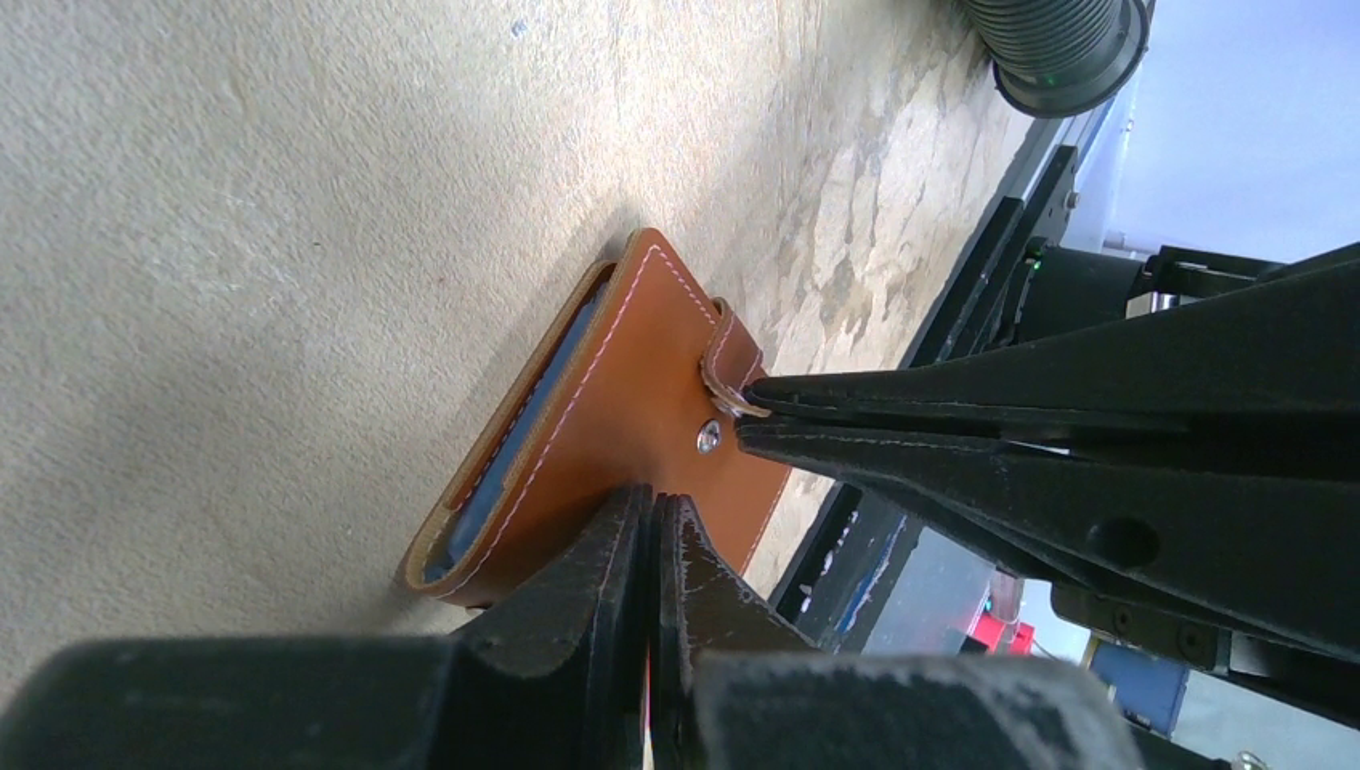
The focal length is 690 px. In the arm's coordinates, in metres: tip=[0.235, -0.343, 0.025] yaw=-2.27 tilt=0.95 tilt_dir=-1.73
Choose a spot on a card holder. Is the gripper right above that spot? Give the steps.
Card holder: pixel (621, 405)
Spot straight below the gripper: (591, 474)
Error right in the picture ~ -0.004 m
Error up in the picture ~ 0.024 m
Picture right, in the arm's axes = (cos(yaw), sin(yaw)) = (cos(-2.27), sin(-2.27)) = (-0.644, -0.765)
Picture up, in the arm's axes = (-sin(yaw), cos(yaw)) = (0.765, -0.644)
Move = error right * picture right + error up * picture up = -0.004 * (-0.644, -0.765) + 0.024 * (0.765, -0.644) = (0.021, -0.012) m
New position = tip + move = (0.235, -0.343) + (0.021, -0.012) = (0.256, -0.355) m
Distance to move = sqrt(0.021**2 + (-0.012)**2) = 0.024 m
Lined up (within 0.02 m)? 0.024 >= 0.02, so no
